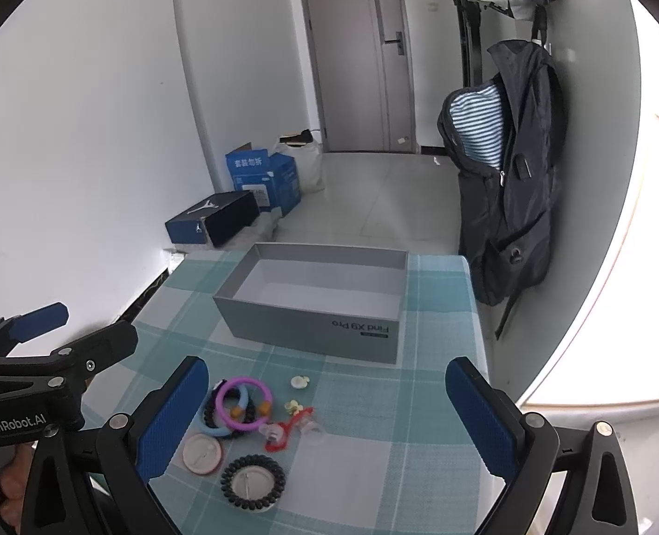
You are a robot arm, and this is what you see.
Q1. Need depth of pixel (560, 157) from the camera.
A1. 0.310 meters

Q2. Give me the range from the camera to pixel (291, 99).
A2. 1.976 meters

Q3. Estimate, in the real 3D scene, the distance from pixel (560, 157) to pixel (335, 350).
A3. 0.433 meters

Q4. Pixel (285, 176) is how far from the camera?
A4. 1.446 meters

